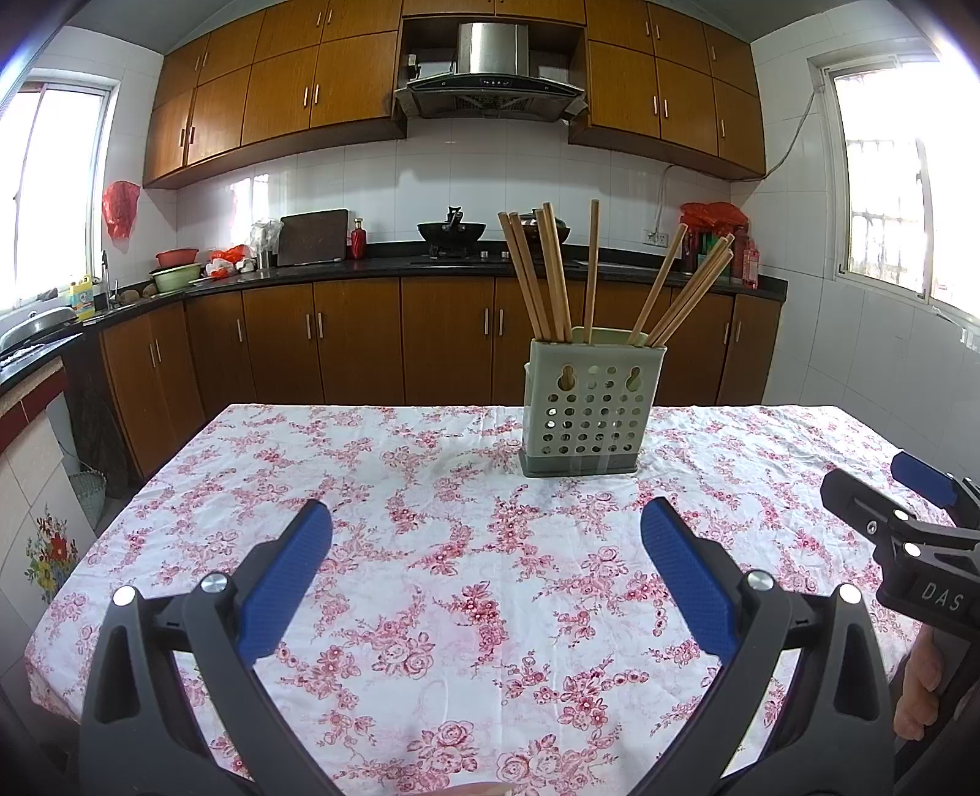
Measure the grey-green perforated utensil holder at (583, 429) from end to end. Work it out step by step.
Real size ≈ 15.6 cm
Edges: (587, 474), (598, 328)
Apparent size = sqrt((598 - 587)^2 + (474 - 328)^2) = 146 px
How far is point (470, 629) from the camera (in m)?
0.216
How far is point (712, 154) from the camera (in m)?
1.407
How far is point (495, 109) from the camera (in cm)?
150.8
